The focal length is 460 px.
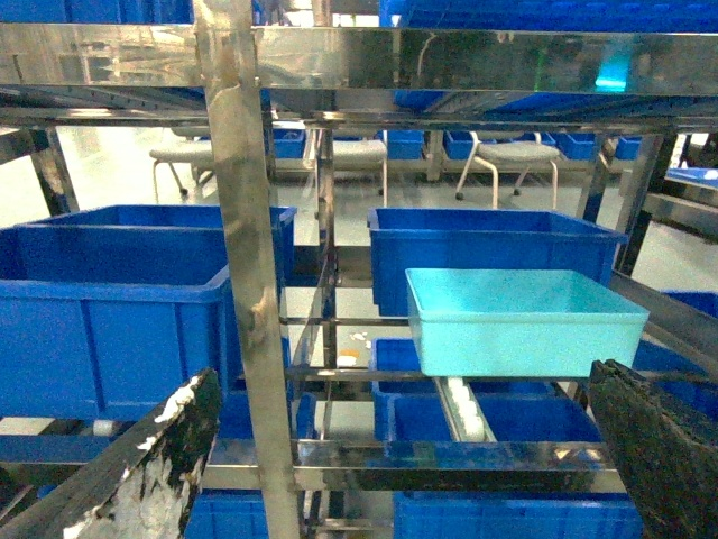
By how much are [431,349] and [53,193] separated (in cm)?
101.8

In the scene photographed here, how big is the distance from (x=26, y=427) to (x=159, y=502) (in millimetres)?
602

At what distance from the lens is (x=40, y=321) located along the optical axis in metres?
0.481

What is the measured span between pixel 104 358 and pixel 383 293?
1.650 feet

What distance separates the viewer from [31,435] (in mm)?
513

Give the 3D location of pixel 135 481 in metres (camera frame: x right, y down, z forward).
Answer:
(-0.035, 0.030, 0.069)

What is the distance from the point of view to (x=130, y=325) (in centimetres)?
48.2

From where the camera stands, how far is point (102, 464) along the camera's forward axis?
70 millimetres

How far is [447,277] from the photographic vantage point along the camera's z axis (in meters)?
0.846

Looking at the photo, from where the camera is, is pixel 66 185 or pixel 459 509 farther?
pixel 66 185

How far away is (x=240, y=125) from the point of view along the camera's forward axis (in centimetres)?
31.7

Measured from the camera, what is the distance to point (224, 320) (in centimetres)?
51.9

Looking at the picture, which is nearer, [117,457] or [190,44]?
[117,457]

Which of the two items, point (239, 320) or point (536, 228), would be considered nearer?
point (239, 320)

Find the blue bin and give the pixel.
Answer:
[522,326]

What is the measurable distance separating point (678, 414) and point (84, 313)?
52.8 cm

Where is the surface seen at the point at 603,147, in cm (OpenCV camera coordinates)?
(54.5, -30.8, 105.2)

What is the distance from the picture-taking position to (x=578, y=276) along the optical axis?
32.66 inches
